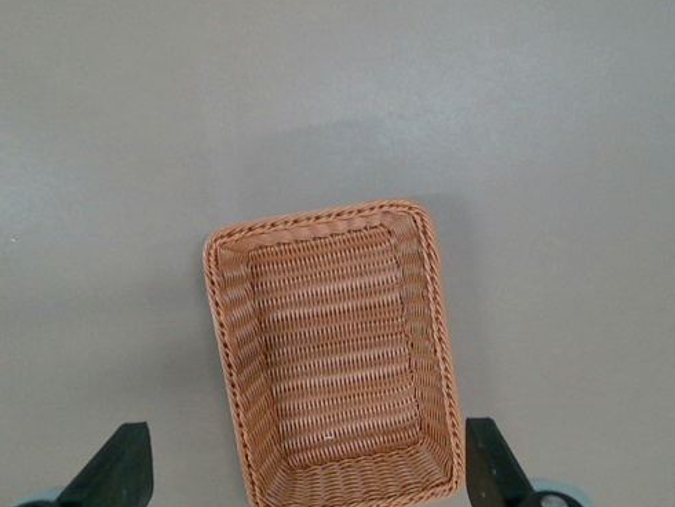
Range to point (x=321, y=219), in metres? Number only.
0.559
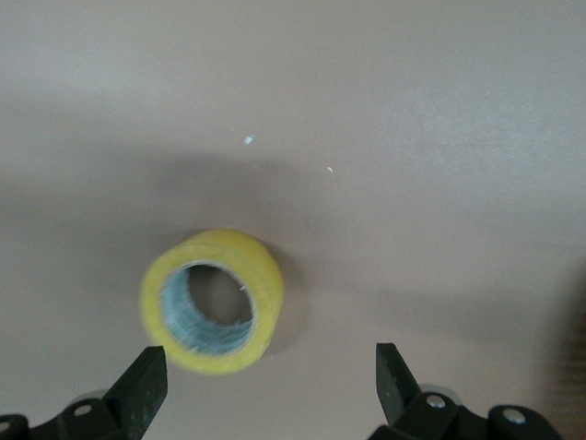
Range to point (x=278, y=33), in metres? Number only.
0.270
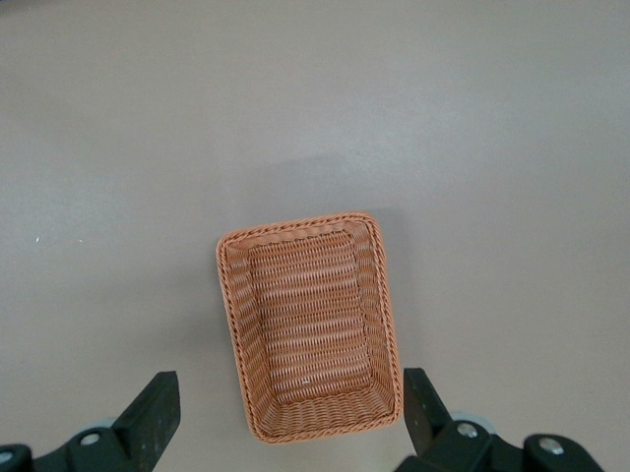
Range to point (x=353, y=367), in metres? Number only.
0.635
